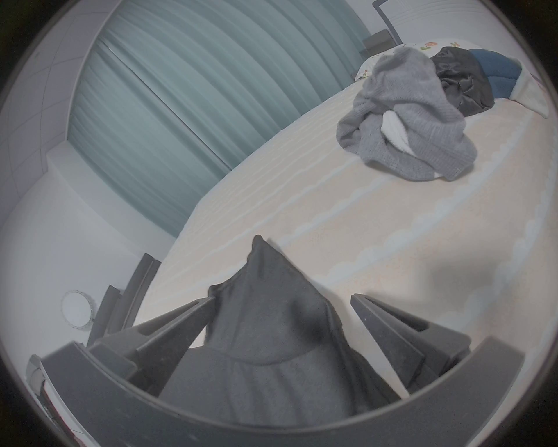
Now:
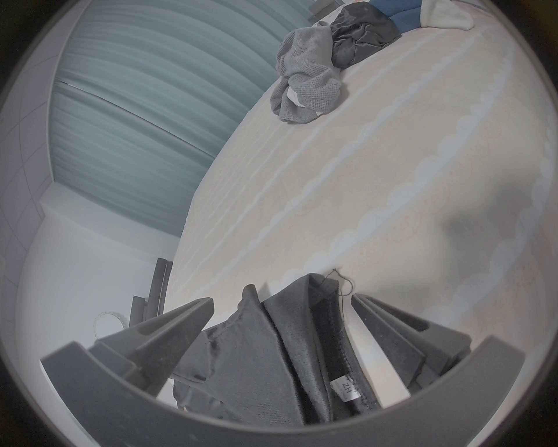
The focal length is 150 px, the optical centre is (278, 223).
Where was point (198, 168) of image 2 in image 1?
[209, 174]
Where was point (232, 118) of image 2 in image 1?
[259, 133]
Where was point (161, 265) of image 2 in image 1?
[146, 261]
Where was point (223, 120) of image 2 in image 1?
[250, 132]
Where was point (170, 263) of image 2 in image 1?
[156, 261]
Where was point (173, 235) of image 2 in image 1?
[168, 233]
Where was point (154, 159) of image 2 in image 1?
[169, 151]
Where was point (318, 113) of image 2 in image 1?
[436, 175]
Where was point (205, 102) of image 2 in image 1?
[237, 108]
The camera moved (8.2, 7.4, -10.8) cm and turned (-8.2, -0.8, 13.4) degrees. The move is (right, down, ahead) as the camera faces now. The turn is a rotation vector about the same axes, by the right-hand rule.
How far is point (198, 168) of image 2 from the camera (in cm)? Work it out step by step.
Same point in image 1: (209, 174)
Lens distortion: too large to triangulate
Depth by eye ≈ 146.0 cm
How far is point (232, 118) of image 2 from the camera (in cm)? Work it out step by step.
Same point in image 1: (259, 133)
Lens distortion: too large to triangulate
Depth by eye ≈ 113.1 cm
